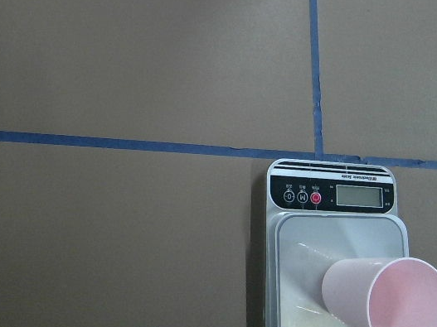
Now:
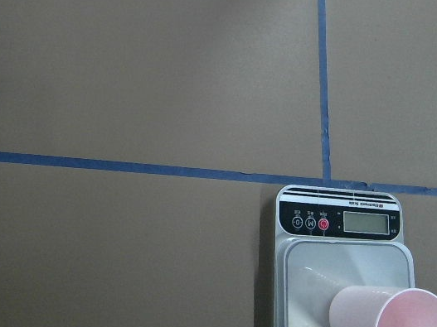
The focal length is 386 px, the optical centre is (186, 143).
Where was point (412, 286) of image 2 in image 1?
[405, 256]
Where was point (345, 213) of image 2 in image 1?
[338, 186]
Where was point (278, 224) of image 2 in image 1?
[269, 199]
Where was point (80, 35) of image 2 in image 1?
[62, 8]
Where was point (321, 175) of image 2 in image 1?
[313, 149]
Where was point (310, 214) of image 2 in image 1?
[302, 188]
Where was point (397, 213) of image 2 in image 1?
[391, 185]
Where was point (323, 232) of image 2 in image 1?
[316, 206]
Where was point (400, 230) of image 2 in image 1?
[394, 203]
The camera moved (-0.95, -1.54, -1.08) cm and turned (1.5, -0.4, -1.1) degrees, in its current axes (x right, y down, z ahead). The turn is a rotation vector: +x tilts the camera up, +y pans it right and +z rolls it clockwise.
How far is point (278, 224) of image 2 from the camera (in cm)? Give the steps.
In image 1: (269, 199)
Lens distortion: small
Corrected for the turn = (269, 199) rotated by (-1.5, 0.4, 1.1) degrees = (271, 211)
Shift in y = 211 - 224 = -13 px
Pixels from centre = 211 - 143 = 68 px
Depth = (focal length * move down - pixels from centre * move ahead) / shift = (386 * (-1.54) - 68 * (-1.08)) / (-13) = (-594.44 - (-73.44)) / (-13) = -521 / (-13) = 40.1 cm
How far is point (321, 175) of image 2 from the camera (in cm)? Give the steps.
In image 1: (313, 149)
Lens distortion: small
Corrected for the turn = (313, 149) rotated by (-1.5, 0.4, 1.1) degrees = (316, 162)
Shift in y = 162 - 175 = -13 px
Pixels from centre = 162 - 143 = 19 px
Depth = (focal length * move down - pixels from centre * move ahead) / shift = (386 * (-1.54) - 19 * (-1.08)) / (-13) = (-594.44 - (-20.52)) / (-13) = -573.92 / (-13) = 44.1 cm
